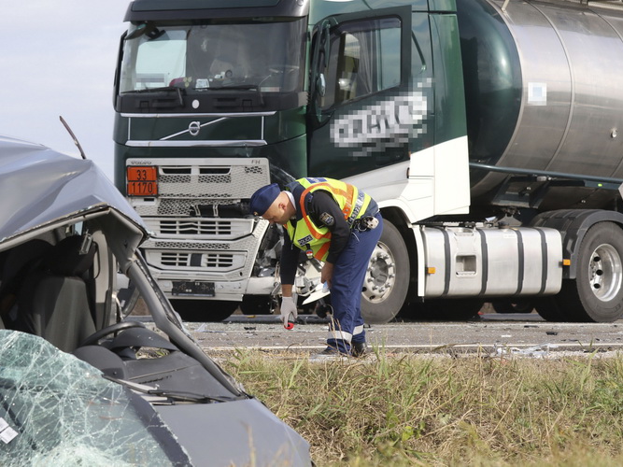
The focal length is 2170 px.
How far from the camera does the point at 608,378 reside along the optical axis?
12462mm

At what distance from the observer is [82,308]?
800 cm

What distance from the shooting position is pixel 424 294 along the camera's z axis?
78.2ft

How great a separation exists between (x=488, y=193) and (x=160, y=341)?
18.1 metres

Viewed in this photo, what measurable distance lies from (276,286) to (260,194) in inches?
293

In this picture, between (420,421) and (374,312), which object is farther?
(374,312)

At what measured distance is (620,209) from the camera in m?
28.4

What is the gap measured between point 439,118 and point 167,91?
290 cm

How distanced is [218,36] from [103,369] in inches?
606

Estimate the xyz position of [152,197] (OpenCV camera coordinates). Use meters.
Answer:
(-1.65, -0.37, 22.62)

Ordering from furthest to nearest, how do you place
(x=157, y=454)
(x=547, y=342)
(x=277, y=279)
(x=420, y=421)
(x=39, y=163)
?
(x=277, y=279) → (x=547, y=342) → (x=420, y=421) → (x=39, y=163) → (x=157, y=454)

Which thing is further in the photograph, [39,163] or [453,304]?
[453,304]

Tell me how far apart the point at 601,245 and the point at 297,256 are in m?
11.9

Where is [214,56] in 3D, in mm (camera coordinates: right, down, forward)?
(-980, -1785, 21926)

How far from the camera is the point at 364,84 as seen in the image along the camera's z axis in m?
21.9

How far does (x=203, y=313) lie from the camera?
2586 cm

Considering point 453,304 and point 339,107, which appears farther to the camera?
point 453,304

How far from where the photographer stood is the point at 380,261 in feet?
74.9

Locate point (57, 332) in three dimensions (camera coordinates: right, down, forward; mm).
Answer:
(-908, 352, 7769)

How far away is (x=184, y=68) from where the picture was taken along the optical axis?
2215cm

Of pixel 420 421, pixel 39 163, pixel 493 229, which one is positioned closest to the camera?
pixel 39 163

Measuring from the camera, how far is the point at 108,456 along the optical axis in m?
5.87

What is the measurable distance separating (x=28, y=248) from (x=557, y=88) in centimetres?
1752
